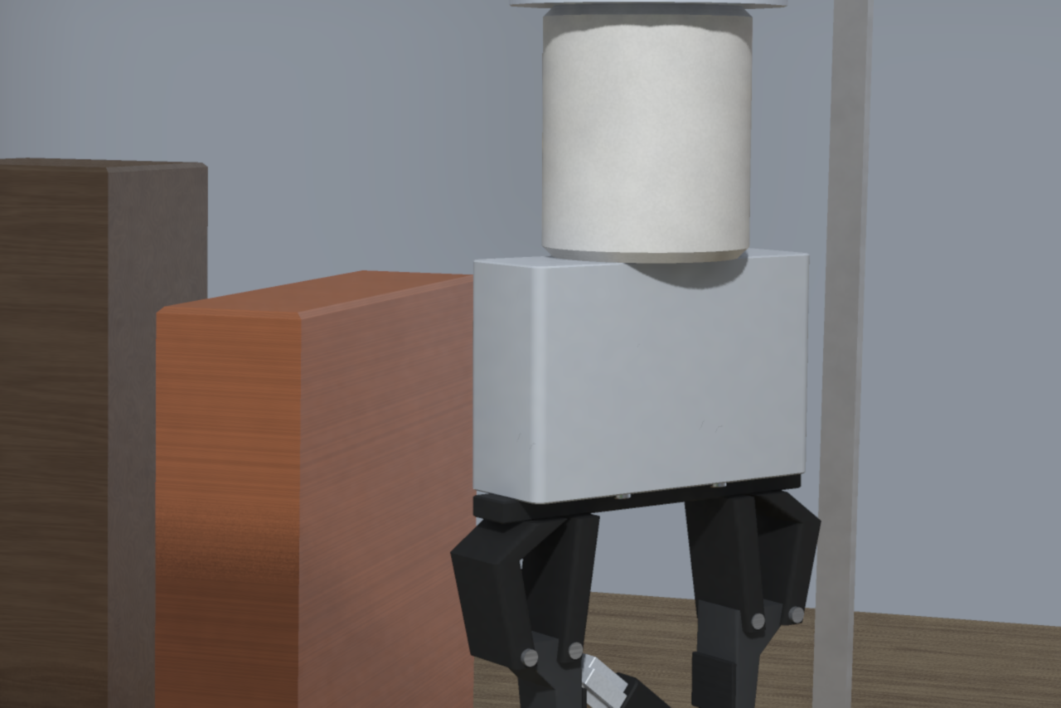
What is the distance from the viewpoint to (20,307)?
2055 millimetres

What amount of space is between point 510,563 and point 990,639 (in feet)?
13.400

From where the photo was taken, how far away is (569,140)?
0.670m

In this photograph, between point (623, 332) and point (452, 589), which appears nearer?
point (623, 332)

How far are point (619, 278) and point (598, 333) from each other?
0.052 feet

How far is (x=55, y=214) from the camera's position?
2038 mm

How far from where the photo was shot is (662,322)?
2.222 ft

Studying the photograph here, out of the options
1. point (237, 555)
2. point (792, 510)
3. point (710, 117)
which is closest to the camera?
point (710, 117)

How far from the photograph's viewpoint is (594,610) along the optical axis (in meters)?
4.821

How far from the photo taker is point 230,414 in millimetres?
1574

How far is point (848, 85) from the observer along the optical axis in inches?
142.63

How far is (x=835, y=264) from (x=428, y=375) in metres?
1.925

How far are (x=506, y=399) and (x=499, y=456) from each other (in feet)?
0.053

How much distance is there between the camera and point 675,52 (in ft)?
2.160

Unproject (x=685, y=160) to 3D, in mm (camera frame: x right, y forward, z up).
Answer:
(41, 662, 51)

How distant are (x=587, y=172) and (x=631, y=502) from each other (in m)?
0.093

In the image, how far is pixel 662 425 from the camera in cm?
68.0

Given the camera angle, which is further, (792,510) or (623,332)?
(792,510)

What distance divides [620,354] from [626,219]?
36 mm

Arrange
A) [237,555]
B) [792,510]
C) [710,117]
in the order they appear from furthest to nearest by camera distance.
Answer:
[237,555]
[792,510]
[710,117]

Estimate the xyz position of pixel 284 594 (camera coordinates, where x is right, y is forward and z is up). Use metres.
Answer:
(-0.155, 1.575, -0.151)

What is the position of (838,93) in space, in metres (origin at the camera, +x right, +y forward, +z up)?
(0.446, 3.628, 0.378)
